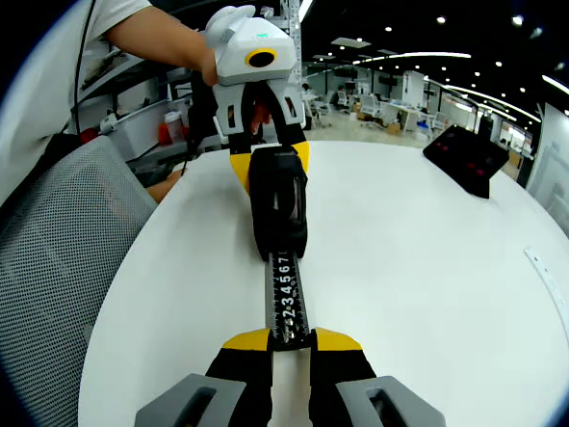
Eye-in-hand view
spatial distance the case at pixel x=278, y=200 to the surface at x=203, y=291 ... 9.7 cm
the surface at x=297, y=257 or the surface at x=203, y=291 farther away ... The surface at x=297, y=257
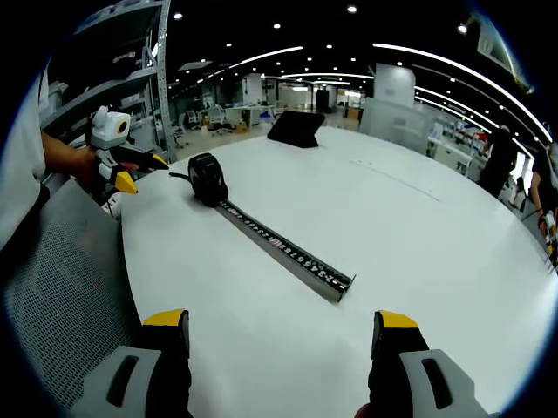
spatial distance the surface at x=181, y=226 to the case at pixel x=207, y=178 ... 8.9 cm
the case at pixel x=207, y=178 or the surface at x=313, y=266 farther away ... The case at pixel x=207, y=178
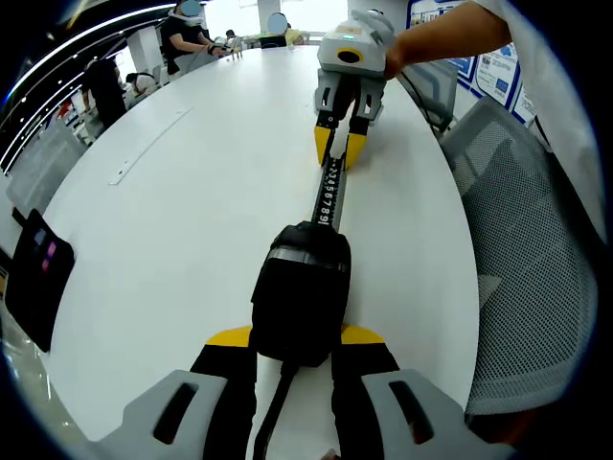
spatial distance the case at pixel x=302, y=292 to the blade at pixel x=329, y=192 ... 15.6 cm
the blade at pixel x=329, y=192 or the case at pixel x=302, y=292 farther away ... The blade
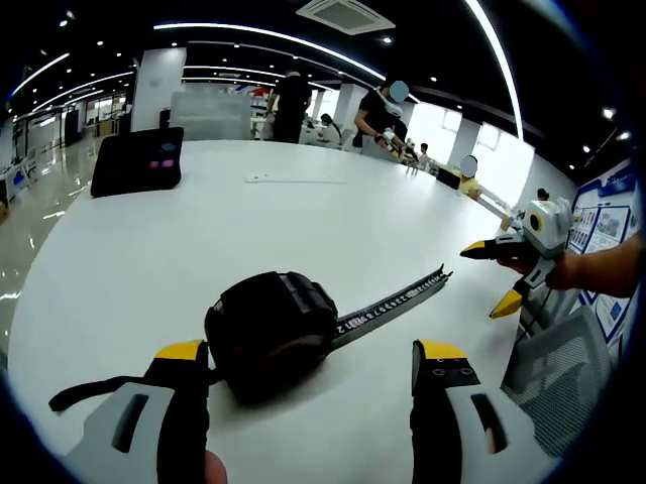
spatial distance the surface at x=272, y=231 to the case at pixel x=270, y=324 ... 23.3 cm
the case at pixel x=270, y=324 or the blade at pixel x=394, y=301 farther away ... The blade
